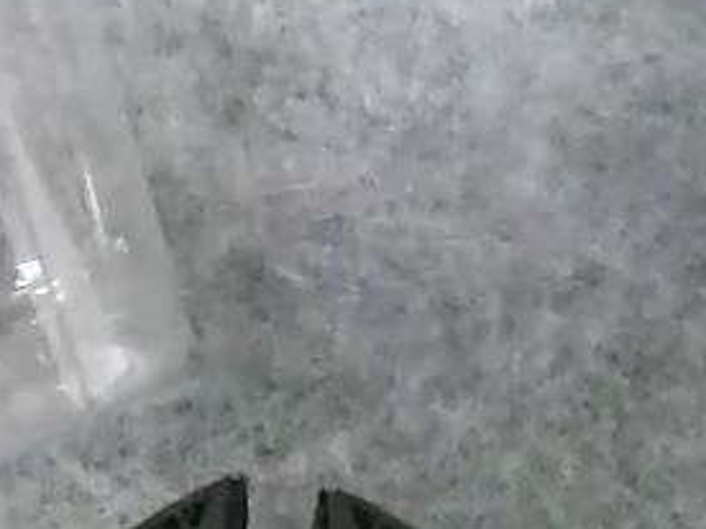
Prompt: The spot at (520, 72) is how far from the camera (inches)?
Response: Maybe 5.8 inches.

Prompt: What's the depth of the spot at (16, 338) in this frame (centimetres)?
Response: Roughly 14.6 centimetres.

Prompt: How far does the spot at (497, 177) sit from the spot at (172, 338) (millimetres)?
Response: It comes to 46 millimetres.

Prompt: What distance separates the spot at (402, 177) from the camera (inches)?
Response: It's about 5.8 inches away.

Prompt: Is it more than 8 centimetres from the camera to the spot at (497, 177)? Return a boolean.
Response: True

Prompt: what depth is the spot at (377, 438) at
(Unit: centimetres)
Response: The spot at (377, 438) sits about 14.2 centimetres away.

